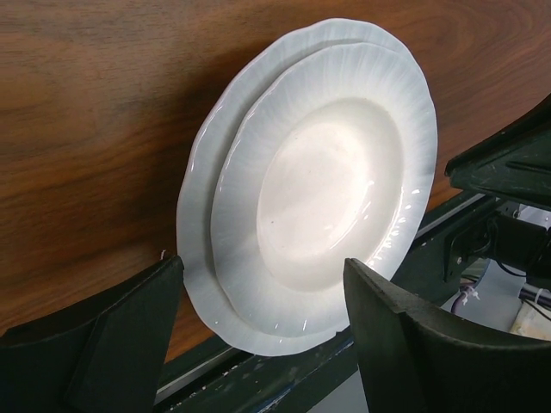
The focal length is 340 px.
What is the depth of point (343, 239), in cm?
24.5
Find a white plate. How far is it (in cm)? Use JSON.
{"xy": [325, 180], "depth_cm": 22.5}
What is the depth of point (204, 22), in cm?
16.6
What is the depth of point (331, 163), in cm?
22.2
